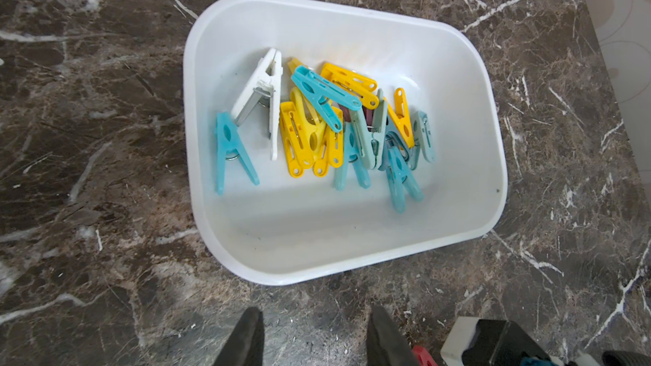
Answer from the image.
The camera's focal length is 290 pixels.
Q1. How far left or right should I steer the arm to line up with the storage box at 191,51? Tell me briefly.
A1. Roughly 6.6 cm left.

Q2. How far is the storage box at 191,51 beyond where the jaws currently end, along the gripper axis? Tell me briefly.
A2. Looks like 10.2 cm.

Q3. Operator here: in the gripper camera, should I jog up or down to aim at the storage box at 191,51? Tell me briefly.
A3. Up, toward the storage box at 191,51.

